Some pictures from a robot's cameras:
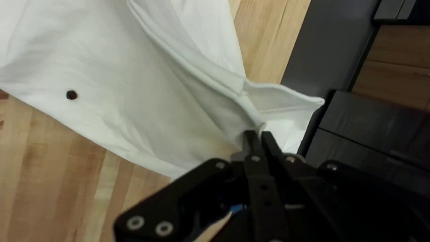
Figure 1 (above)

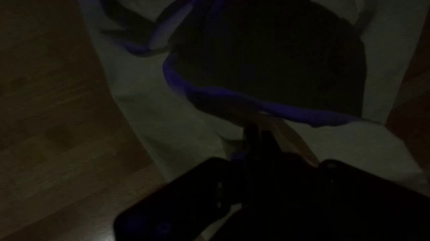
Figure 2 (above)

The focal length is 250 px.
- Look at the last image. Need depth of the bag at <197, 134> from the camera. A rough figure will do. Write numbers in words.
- Twenty-six centimetres
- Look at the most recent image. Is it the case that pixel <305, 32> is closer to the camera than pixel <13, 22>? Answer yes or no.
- No
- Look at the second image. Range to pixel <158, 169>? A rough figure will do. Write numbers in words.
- Twenty-seven centimetres
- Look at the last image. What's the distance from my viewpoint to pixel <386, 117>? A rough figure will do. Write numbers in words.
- Thirty centimetres
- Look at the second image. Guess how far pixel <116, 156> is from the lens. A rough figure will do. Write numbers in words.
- Twenty-six centimetres
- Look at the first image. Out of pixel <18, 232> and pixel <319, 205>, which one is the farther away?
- Pixel <18, 232>
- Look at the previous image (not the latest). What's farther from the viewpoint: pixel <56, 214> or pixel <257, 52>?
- Pixel <257, 52>
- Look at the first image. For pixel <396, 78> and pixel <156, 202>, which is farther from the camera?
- Pixel <396, 78>
